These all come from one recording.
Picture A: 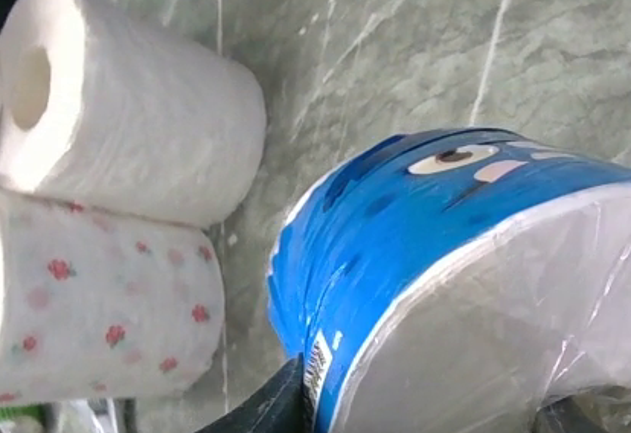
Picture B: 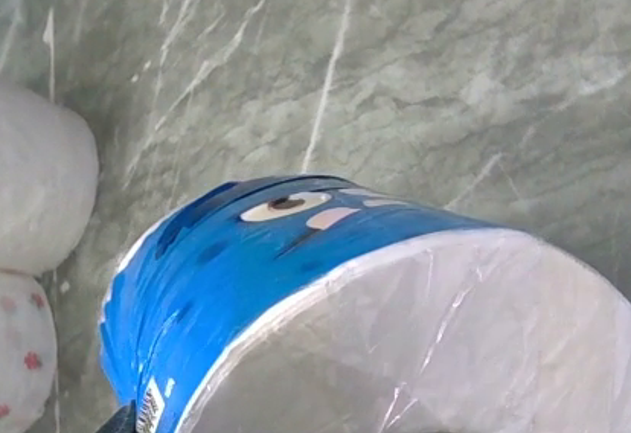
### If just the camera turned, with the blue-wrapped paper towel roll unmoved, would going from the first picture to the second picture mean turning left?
no

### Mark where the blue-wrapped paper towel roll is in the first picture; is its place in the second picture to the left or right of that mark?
left

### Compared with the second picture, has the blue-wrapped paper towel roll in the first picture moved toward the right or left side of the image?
right

